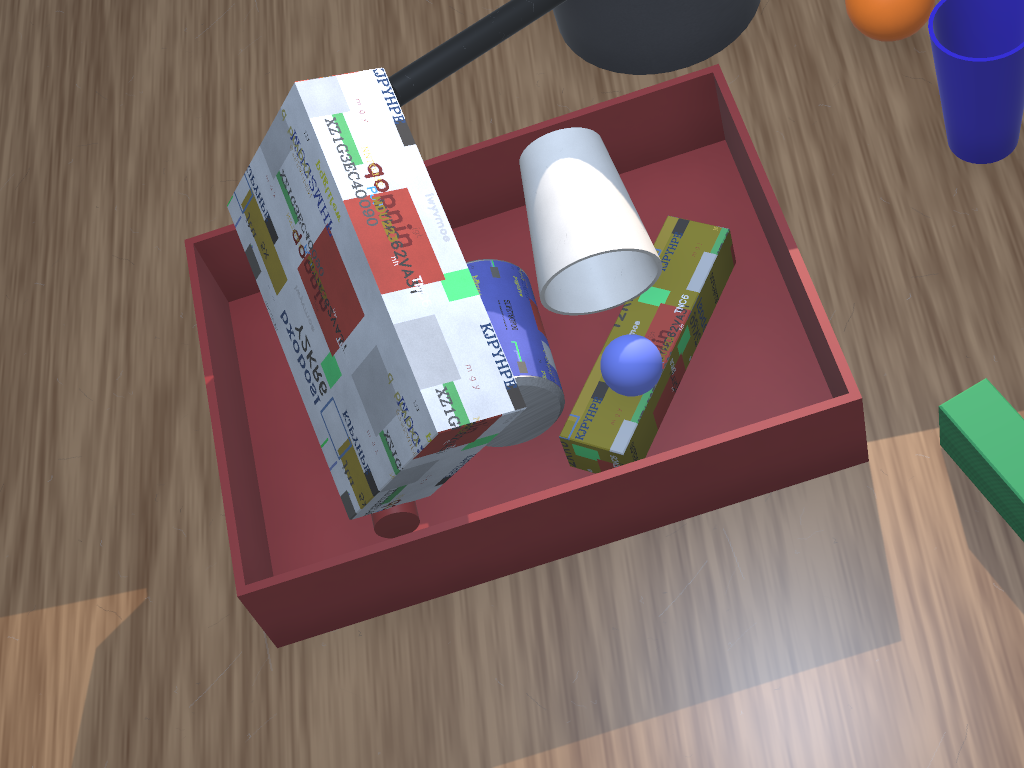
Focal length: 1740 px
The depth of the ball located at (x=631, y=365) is 43.2 inches.
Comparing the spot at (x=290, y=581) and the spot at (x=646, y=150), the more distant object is the spot at (x=646, y=150).
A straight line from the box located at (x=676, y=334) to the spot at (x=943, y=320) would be 7.0 inches long.
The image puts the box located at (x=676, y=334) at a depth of 45.1 inches.
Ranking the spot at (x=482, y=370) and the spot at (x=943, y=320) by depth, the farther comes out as the spot at (x=943, y=320).
